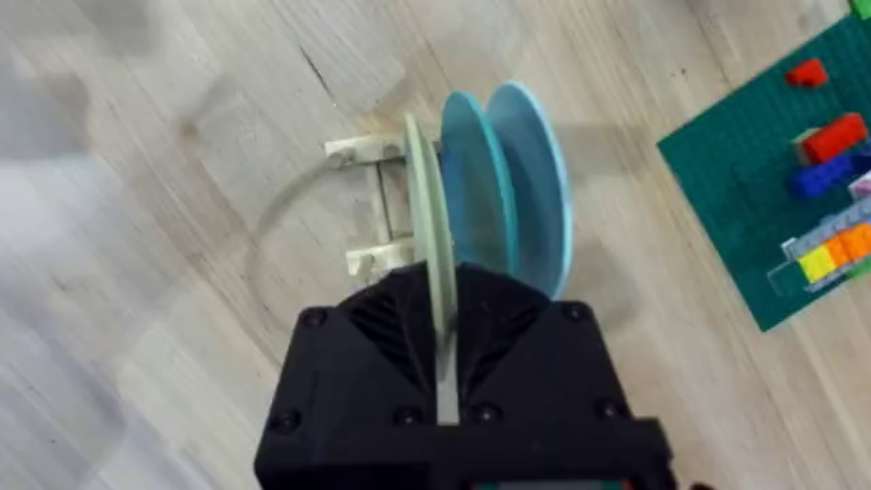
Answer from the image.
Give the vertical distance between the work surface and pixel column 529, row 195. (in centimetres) 8.9
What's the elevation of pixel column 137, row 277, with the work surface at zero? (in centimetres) 0.0
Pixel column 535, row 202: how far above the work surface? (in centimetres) 9.4
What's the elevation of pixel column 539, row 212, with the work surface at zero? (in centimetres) 9.7
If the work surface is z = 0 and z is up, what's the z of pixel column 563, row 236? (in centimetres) 11.7
